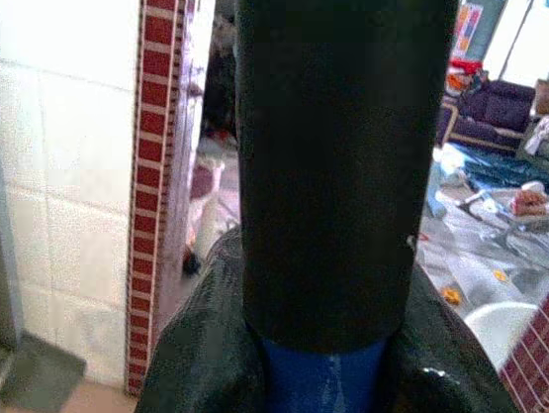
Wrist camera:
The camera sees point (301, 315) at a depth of 5.6 centimeters.
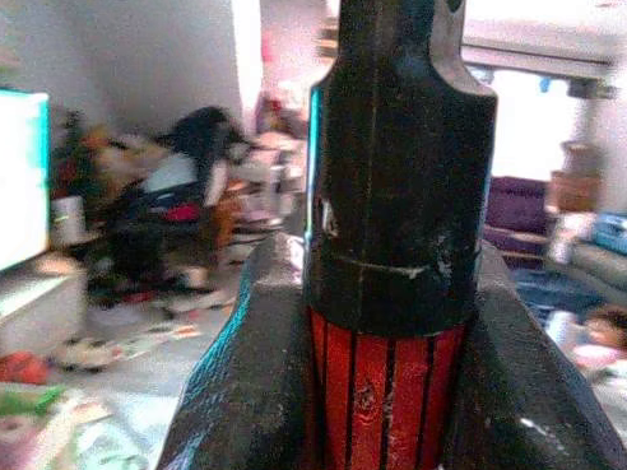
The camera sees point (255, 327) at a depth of 6.8 centimeters.
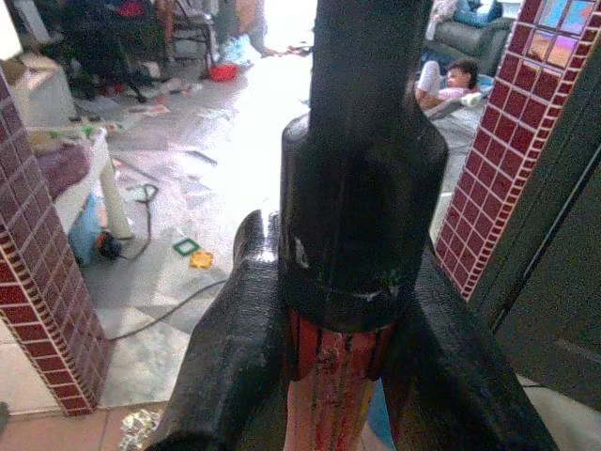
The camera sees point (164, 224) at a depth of 145.1 centimeters.
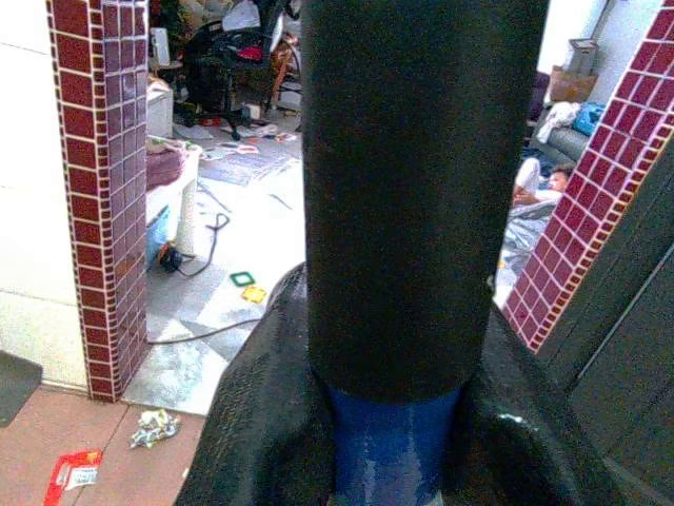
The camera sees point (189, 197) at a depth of 138.6 centimeters.
